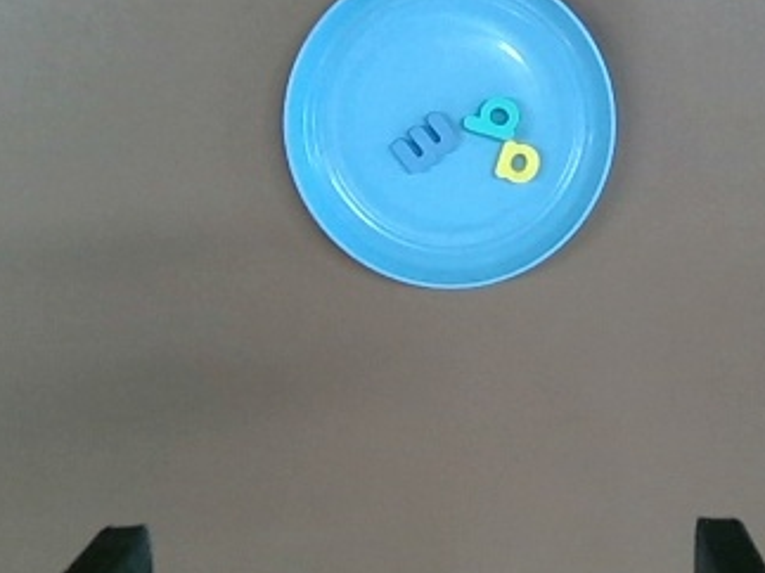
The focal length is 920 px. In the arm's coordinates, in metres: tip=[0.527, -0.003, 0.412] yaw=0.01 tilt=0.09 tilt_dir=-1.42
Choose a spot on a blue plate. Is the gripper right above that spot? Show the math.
Blue plate: at (342, 65)
Spot straight below the gripper: (461, 178)
Gap right in the picture: about -0.071 m
Gap up in the picture: about 0.072 m
Picture right, in the arm's axes = (cos(yaw), sin(yaw)) = (cos(0.01), sin(0.01)) = (1.000, 0.010)
Picture up, in the arm's axes = (-sin(yaw), cos(yaw)) = (-0.010, 1.000)
Move = gap right * picture right + gap up * picture up = -0.071 * (1.000, 0.010) + 0.072 * (-0.010, 1.000) = (-0.072, 0.071) m
Target = tip + move = (0.527, -0.003) + (-0.072, 0.071) = (0.455, 0.068) m
Length of the move = sqrt((-0.072)^2 + 0.071^2) = 0.101 m
Lined up (within 0.02 m)? 0.101 >= 0.02, so no
